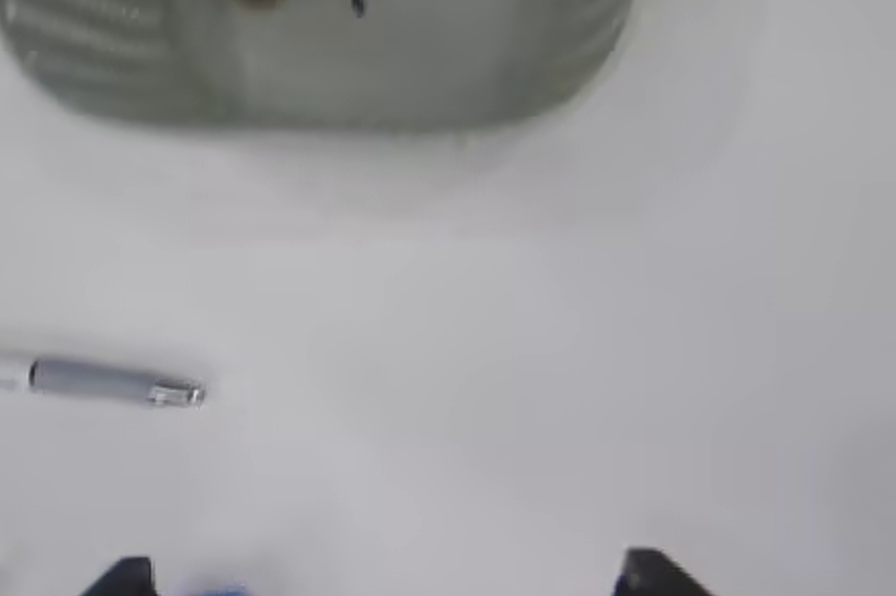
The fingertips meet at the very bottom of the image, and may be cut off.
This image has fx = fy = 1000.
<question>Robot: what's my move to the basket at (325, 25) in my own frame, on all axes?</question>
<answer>left 12 millimetres, up 42 millimetres and forward 235 millimetres</answer>
